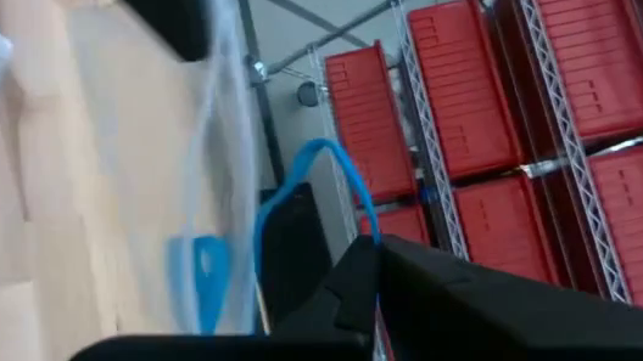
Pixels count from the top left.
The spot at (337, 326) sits 2.3 in from the camera.
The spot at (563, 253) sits 42.2 in from the camera.
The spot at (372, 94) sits 53.6 in from the camera.
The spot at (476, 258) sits 42.0 in from the camera.
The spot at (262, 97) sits 67.5 in from the camera.
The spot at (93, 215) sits 13.8 in from the camera.
